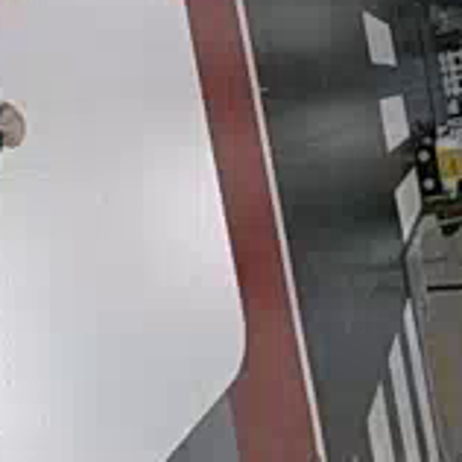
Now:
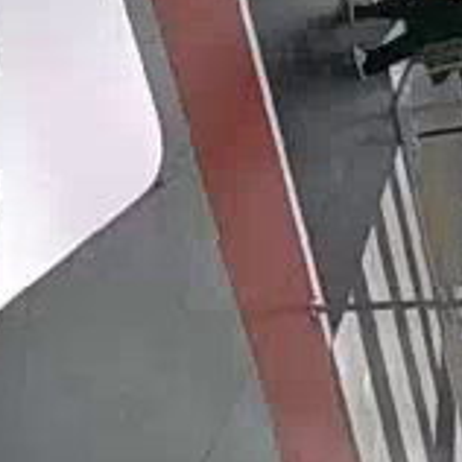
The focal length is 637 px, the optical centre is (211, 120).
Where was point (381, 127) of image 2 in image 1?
[391, 279]
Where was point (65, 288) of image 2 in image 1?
hidden
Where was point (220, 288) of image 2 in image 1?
[225, 441]
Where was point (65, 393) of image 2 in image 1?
out of view
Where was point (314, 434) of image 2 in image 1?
out of view
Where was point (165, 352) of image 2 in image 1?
out of view
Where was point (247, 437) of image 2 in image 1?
out of view
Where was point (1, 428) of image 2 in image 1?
out of view
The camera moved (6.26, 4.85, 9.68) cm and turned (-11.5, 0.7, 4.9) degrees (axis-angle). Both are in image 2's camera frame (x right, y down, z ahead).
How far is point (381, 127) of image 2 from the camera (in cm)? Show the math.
Match in image 1: (391, 279)
Lens distortion: small
With the camera's turn undone = (391, 279) rotated by (11.5, -0.7, -4.9) degrees = (385, 133)
Disparity in y = 133 − 127 = 6 px, too small to triangulate
Depth ≈ 576.2 cm
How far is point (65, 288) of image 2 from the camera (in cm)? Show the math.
Match in image 1: hidden, so can't triangulate
Depth ≈ 153.9 cm
